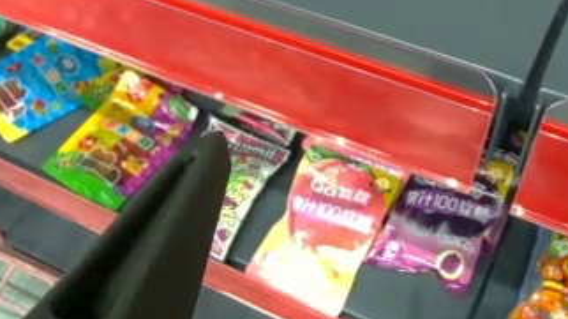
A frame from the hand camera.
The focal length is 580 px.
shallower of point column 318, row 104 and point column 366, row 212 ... point column 318, row 104
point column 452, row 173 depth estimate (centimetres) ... 21
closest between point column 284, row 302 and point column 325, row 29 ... point column 325, row 29
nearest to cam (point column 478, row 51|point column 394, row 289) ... point column 478, row 51
